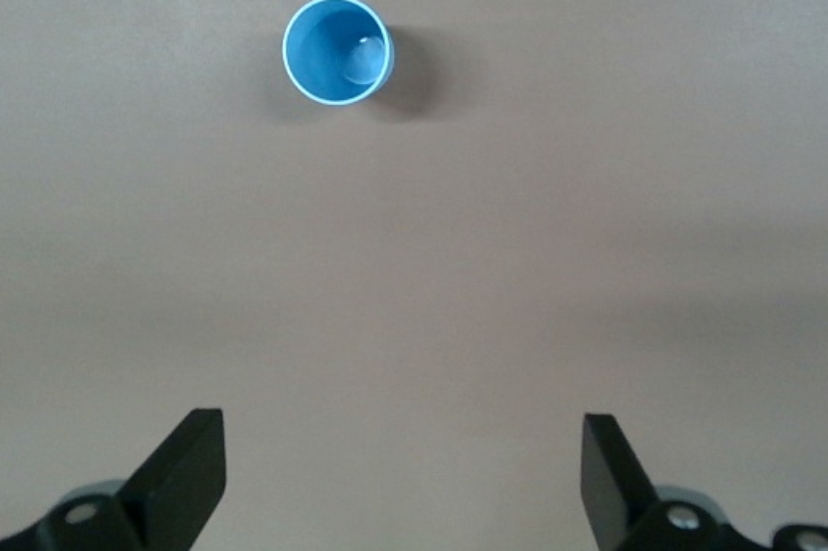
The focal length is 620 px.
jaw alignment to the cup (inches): left: 3.2; up: 6.1
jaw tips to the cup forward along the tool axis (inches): 15.3
